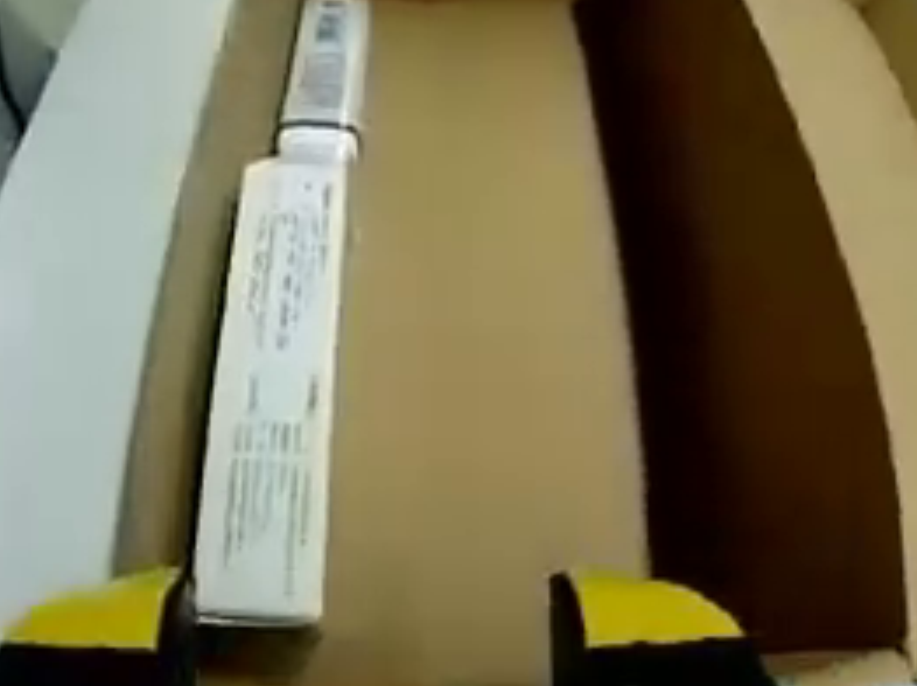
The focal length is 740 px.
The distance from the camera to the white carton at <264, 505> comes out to 14.8 cm.
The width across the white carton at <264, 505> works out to 2.6 cm.
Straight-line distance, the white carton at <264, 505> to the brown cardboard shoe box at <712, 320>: 14.5 cm.
